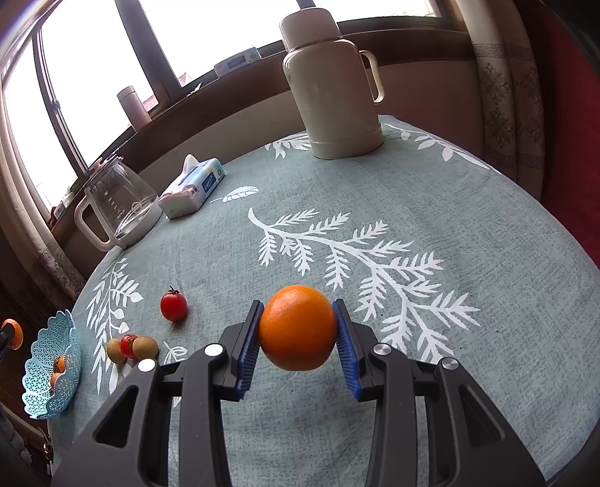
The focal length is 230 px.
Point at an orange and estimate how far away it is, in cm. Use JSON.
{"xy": [299, 325], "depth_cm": 9.2}
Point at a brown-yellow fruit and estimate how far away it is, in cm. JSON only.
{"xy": [144, 345], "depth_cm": 16.7}
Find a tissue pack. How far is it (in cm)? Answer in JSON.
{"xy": [184, 196], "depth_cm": 36.1}
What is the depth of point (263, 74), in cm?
47.5
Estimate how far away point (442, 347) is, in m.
0.11
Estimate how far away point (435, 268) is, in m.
0.14
